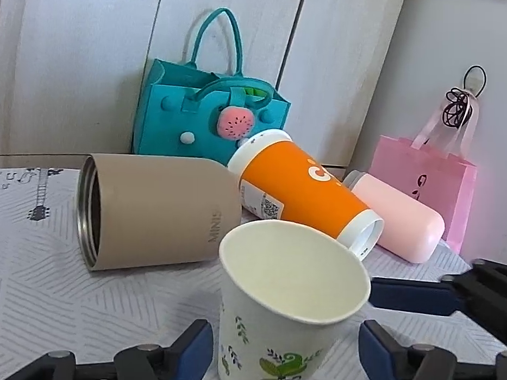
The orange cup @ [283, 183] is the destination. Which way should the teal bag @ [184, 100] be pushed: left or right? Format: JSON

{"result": "right"}

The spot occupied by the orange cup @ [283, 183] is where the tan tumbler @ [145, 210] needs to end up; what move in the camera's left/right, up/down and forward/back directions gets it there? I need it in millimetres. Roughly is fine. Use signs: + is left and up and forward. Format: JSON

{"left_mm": -83, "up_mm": 29, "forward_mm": 115}

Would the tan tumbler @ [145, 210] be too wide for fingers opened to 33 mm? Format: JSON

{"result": true}

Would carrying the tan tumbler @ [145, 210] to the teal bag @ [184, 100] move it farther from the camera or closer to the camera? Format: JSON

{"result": "farther"}

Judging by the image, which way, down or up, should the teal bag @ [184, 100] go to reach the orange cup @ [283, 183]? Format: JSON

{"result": "down"}

